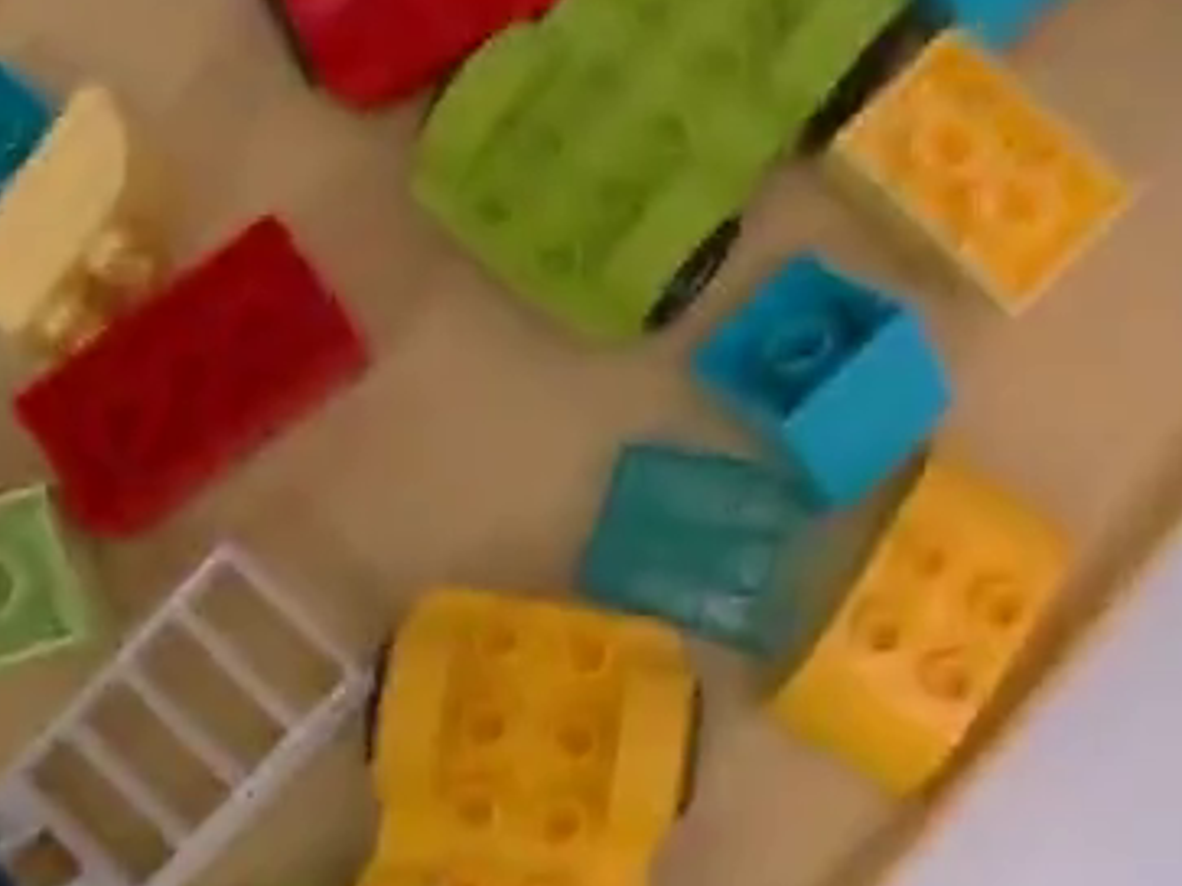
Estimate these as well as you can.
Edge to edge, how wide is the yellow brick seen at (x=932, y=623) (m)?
0.033 meters

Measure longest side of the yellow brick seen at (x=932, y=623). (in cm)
6.1 centimeters

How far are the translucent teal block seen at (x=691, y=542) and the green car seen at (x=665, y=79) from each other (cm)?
9.0 centimeters

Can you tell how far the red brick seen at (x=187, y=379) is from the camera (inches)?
10.0 inches

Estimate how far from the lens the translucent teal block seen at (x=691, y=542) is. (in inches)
9.9 inches

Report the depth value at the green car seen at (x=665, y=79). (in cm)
24.6 centimeters

